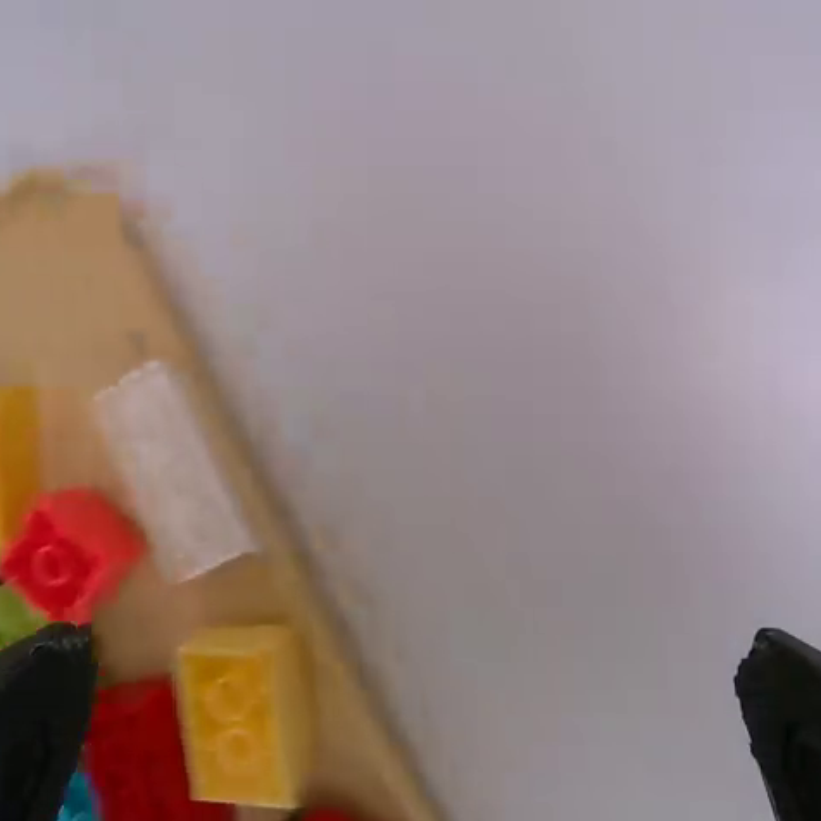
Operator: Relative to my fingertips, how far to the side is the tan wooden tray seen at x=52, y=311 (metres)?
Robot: 0.121 m left.
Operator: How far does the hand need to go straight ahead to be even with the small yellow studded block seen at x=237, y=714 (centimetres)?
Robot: The small yellow studded block seen at x=237, y=714 is 6.6 cm ahead.
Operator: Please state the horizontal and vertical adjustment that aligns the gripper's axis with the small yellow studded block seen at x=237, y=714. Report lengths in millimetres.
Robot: The sideways and vertical offset from the gripper's axis to the small yellow studded block seen at x=237, y=714 is 50 mm left and 89 mm down.
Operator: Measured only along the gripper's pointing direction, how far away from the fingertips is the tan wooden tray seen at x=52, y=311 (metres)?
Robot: Around 0.148 m to go.
